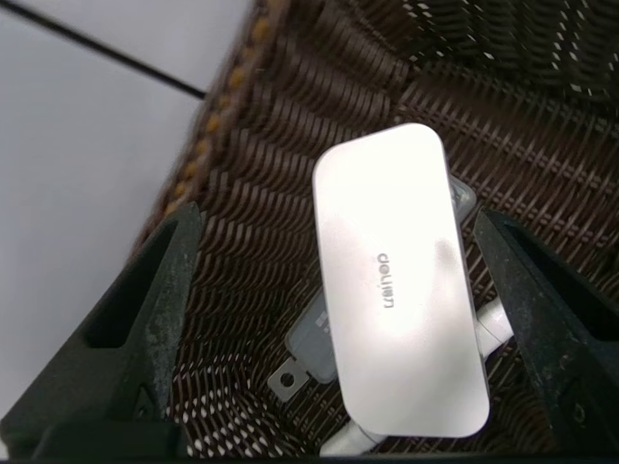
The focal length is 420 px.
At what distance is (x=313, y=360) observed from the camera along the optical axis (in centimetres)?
22.7

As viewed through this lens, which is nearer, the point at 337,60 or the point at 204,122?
the point at 204,122

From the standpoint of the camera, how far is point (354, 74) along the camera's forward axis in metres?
0.209

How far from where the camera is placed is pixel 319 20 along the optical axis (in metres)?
0.178

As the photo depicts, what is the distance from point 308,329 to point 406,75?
5.92 inches

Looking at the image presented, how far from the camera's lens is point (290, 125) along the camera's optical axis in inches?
7.74

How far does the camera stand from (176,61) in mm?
165

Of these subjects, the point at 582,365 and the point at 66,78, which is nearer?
the point at 582,365

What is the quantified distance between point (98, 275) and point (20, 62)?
98 millimetres

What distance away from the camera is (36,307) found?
183 millimetres

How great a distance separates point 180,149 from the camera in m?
0.186

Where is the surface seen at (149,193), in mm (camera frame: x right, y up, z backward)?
(-72, 18, -187)

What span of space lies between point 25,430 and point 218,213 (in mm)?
138

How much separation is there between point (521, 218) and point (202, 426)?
0.205m

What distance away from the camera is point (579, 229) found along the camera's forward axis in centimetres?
18.7

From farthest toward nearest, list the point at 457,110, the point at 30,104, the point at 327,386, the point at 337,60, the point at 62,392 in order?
the point at 327,386 > the point at 457,110 > the point at 337,60 > the point at 30,104 > the point at 62,392

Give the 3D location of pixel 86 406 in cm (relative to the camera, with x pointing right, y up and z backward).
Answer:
(-3.4, -2.7, -6.3)
